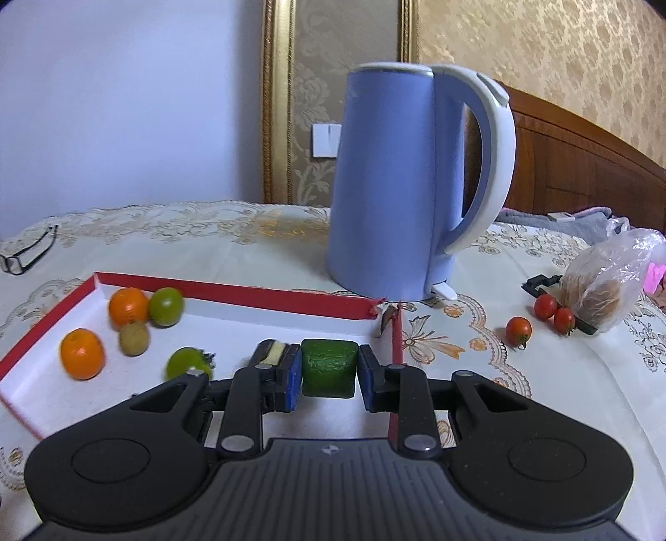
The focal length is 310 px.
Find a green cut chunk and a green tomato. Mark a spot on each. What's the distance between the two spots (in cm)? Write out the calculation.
Green cut chunk: pixel (329, 361), depth ≈ 13.0 cm
Green tomato: pixel (186, 359), depth ≈ 19.0 cm
Offset in the image plane ≈ 9.9 cm
Depth offset = 19.0 − 13.0 = 6.0 cm
Straight-line distance = √(offset in the image plane² + depth offset²) = √(9.9² + 6.0²) = 11.6 cm
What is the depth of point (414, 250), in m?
0.29
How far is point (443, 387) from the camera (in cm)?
8.8
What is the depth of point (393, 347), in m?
0.21
